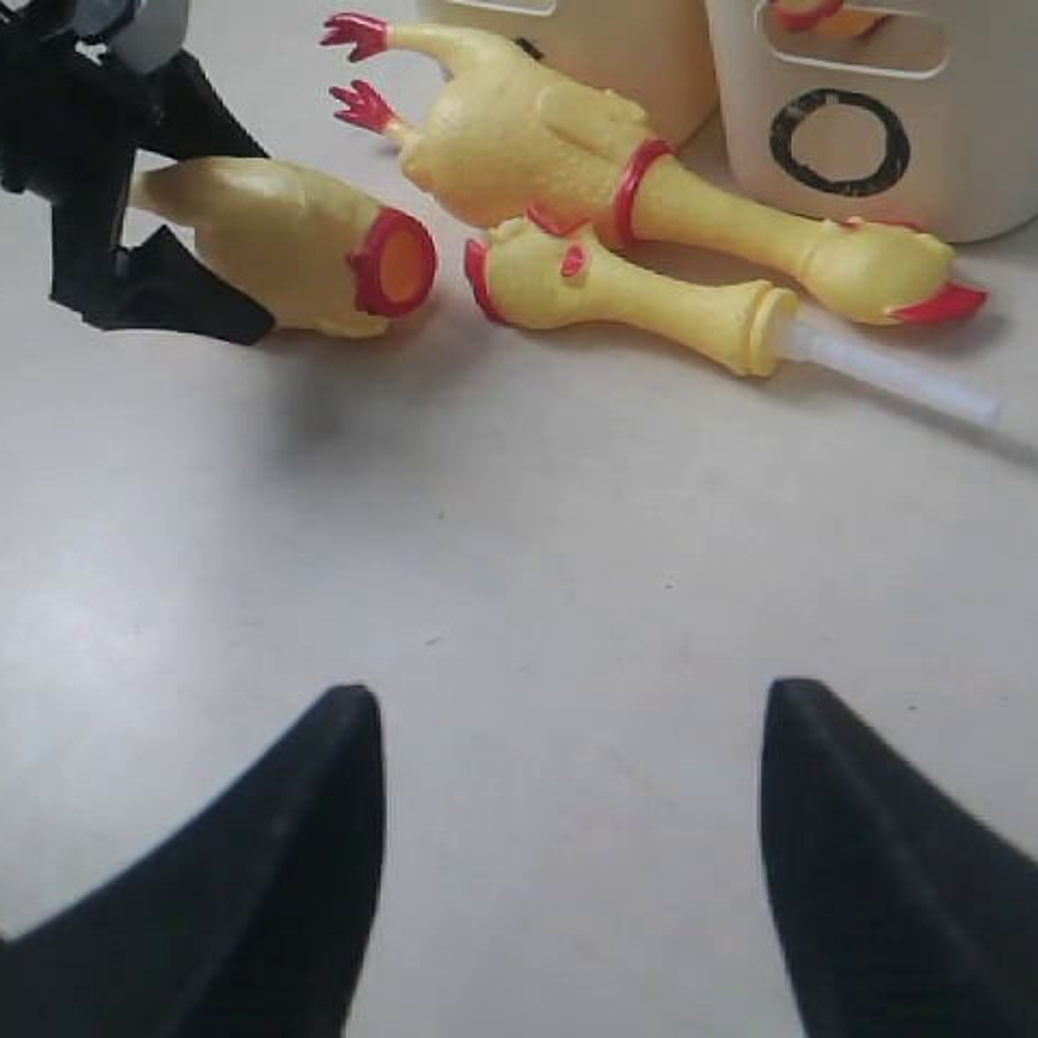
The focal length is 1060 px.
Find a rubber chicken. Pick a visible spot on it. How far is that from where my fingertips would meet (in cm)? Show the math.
Where the fingertips would meet: at (566, 756), depth: about 12.0 cm
Rubber chicken: at (331, 260), depth: about 48.8 cm
Ahead = object depth - fingertip depth = 48.8 - 12.0 = 36.8 cm
Right of the fingertips: about -10.9 cm
Down from the fingertips: about -12.9 cm
Straight-line distance = sqrt(ahead^2 + right^2 + down^2) = sqrt(36.8^2 + (-10.9)^2 + (-12.9)^2) = 40.5 cm
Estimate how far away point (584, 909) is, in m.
0.346
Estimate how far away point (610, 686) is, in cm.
39.2
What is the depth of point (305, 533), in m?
0.464
